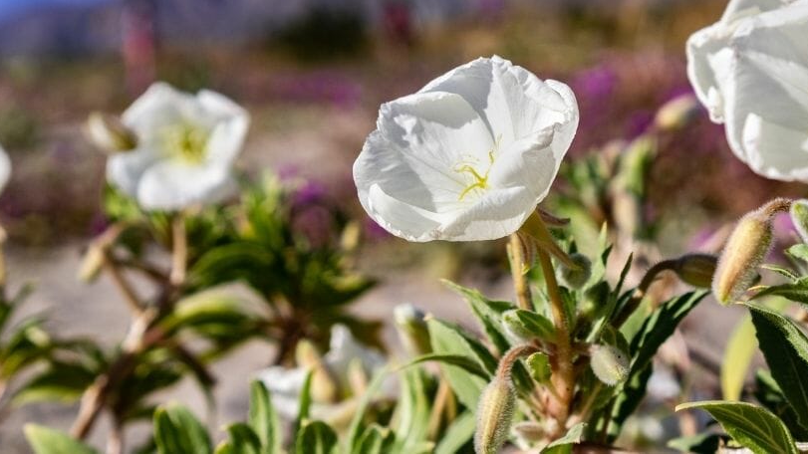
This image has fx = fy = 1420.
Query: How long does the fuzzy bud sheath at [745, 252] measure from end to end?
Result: 3.1 cm
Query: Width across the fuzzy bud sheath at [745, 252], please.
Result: 1.1 cm
